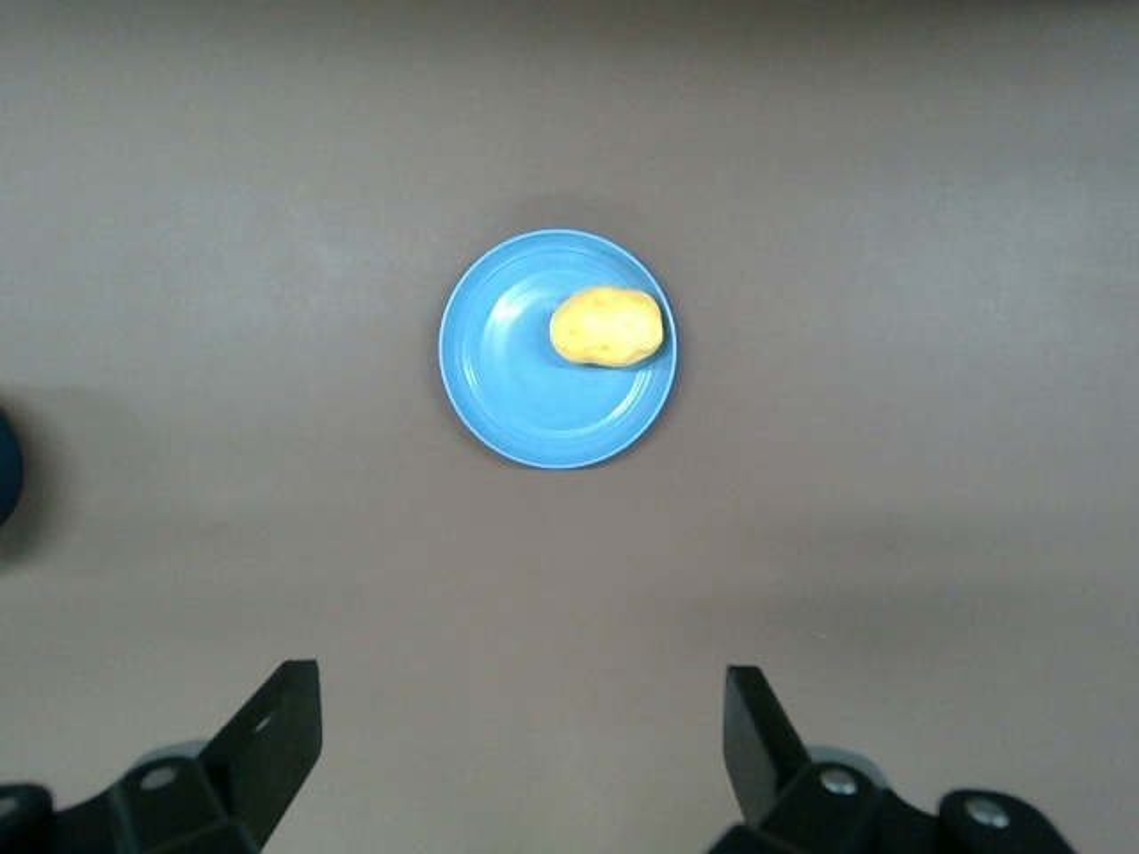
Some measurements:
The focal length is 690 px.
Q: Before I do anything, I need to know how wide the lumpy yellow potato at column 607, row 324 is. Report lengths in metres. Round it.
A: 0.06 metres
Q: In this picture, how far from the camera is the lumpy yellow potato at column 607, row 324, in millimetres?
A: 542 millimetres
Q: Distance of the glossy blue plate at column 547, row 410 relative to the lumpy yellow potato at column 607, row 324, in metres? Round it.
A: 0.10 metres
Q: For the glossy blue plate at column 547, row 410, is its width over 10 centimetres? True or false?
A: true
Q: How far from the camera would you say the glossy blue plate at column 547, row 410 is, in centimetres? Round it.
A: 59 centimetres
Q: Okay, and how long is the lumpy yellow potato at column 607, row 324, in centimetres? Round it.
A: 9 centimetres
